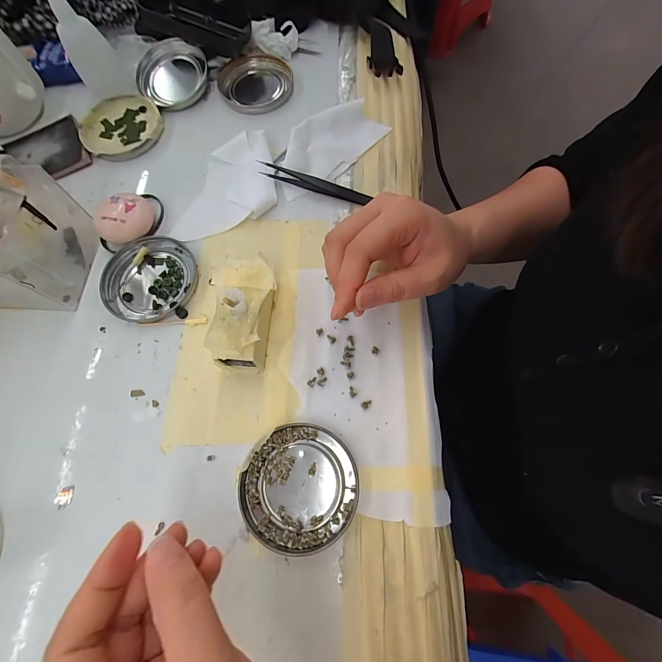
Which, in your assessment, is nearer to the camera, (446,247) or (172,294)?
(446,247)

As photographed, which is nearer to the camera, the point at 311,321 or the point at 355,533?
the point at 355,533

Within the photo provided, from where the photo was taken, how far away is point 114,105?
349 mm

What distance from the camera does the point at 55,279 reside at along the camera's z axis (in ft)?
0.859

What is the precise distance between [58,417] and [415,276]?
0.940 feet

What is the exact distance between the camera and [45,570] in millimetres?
221

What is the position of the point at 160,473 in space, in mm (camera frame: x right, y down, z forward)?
(-122, 102, 238)

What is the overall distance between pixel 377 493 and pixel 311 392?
0.271ft

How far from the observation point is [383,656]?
0.197 metres

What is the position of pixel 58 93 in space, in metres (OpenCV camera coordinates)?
(-0.298, -0.260, 0.363)

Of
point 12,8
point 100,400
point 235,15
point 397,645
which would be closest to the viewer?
point 397,645

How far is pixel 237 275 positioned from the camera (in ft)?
0.819

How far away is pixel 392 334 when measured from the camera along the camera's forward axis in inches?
10.32

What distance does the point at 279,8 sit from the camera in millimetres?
367

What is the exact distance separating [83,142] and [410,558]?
46.6cm

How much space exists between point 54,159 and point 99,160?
44mm

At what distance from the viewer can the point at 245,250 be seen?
292mm

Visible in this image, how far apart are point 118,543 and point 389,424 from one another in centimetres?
16.9

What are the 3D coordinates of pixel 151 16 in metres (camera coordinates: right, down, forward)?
(-0.181, -0.318, 0.334)

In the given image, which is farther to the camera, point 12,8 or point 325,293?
point 12,8

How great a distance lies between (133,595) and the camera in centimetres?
15.0

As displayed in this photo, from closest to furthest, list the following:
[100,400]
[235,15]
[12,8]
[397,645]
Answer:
[397,645]
[100,400]
[235,15]
[12,8]

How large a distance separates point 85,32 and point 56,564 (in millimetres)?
454
